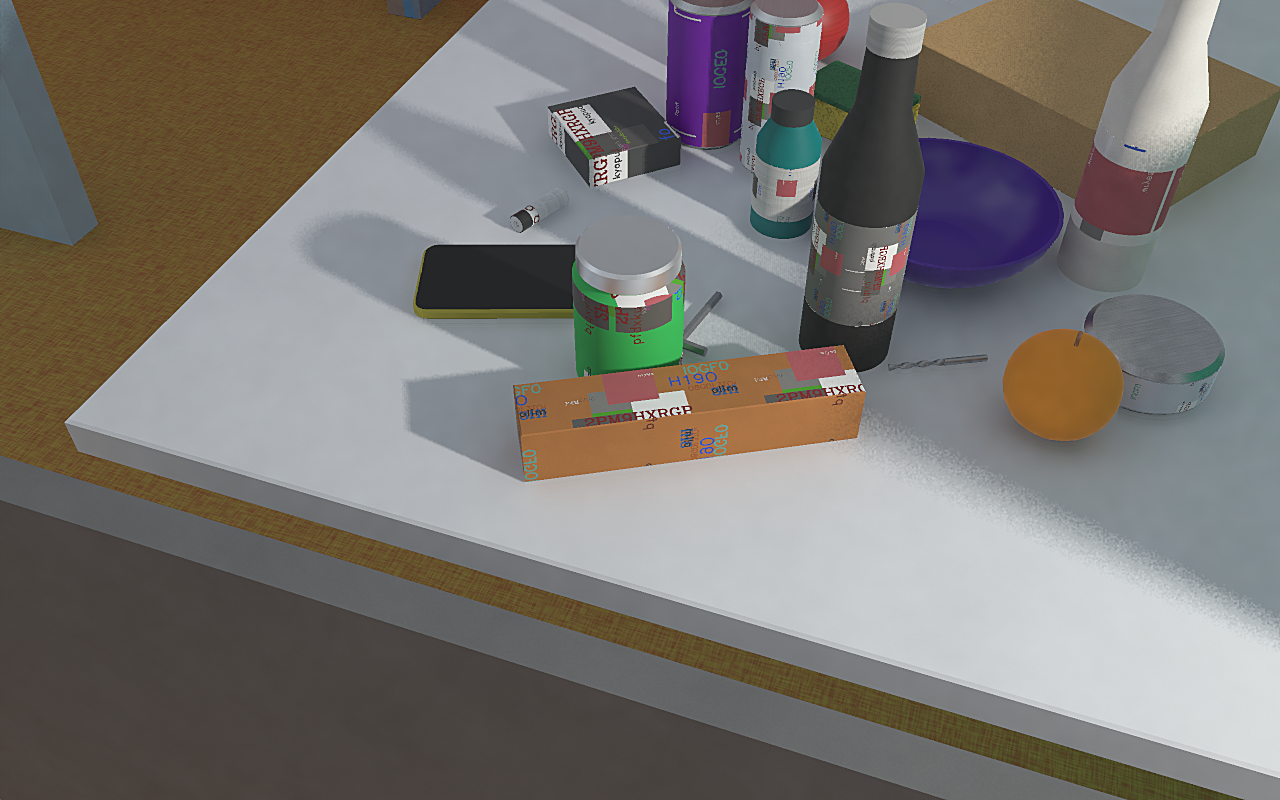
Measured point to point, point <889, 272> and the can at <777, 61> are 22.7 centimetres apart.
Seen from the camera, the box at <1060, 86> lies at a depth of 90.5 centimetres.
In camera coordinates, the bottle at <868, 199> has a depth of 66.5 centimetres.
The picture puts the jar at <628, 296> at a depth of 67.5 centimetres.
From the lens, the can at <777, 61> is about 84.7 centimetres away.
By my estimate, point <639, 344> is 69.6 centimetres from the camera.
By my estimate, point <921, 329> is 78.9 centimetres from the camera.
